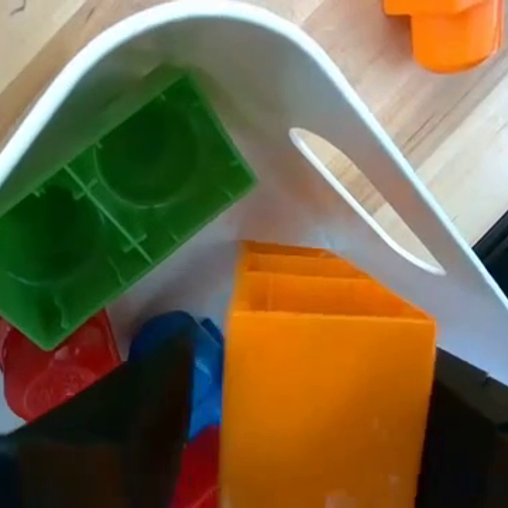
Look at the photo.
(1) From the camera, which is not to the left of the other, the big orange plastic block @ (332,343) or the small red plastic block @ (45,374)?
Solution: the big orange plastic block
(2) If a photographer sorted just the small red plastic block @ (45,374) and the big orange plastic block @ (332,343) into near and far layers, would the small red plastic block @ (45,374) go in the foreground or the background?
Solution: the background
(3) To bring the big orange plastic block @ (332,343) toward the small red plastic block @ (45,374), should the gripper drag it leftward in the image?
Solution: yes
